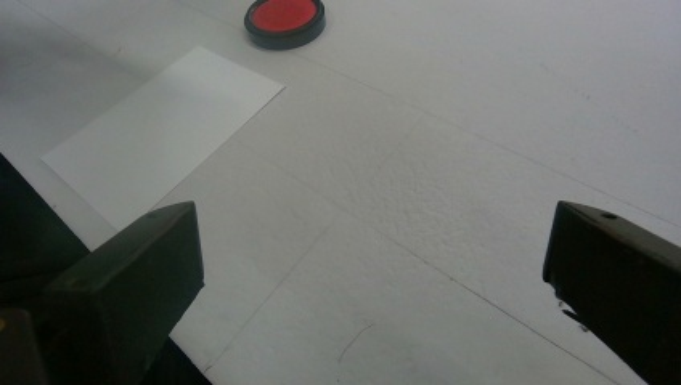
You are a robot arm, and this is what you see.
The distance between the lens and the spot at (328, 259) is 7 in.
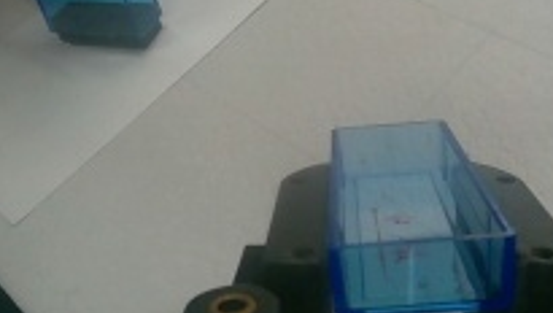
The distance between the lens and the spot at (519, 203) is 3 in.
